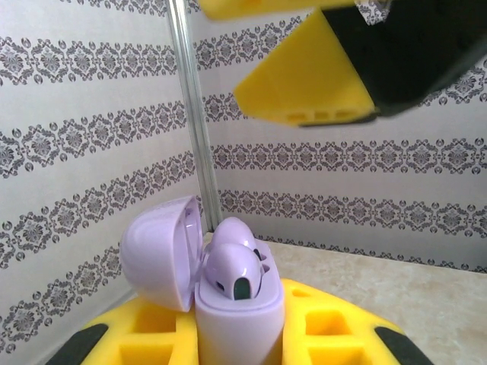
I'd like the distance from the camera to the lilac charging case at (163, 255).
5.8 cm

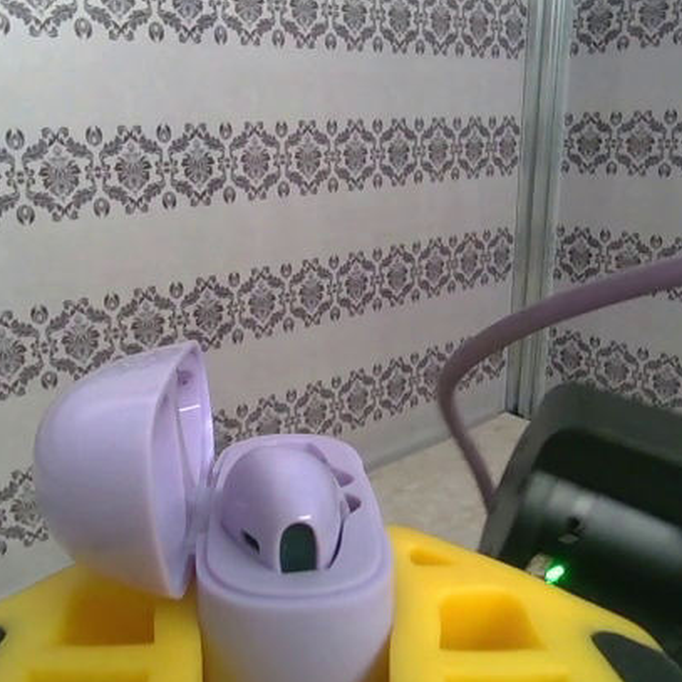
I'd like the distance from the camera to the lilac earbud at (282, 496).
6.3 cm

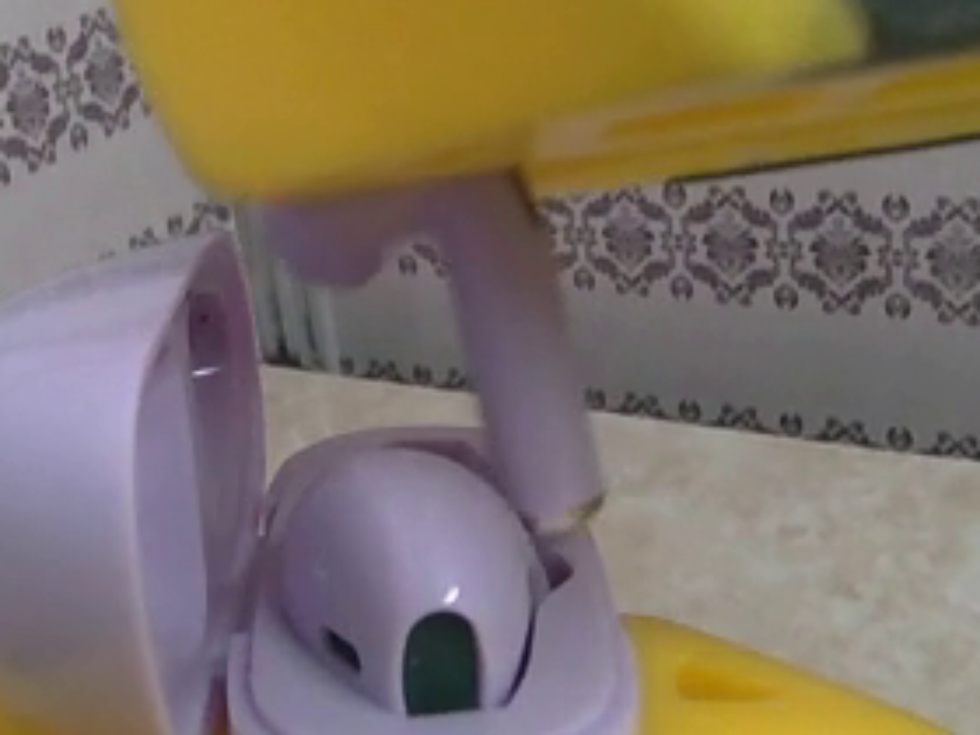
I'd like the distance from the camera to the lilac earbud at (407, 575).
6.3 cm

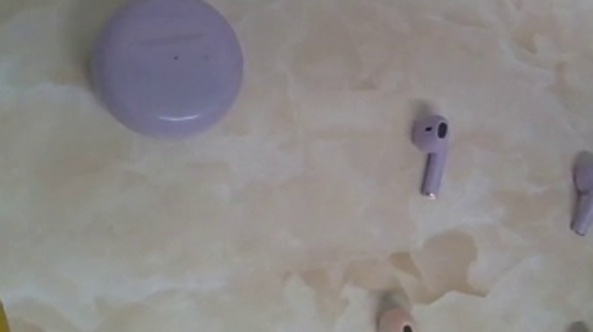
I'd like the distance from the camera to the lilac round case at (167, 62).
22.2 cm

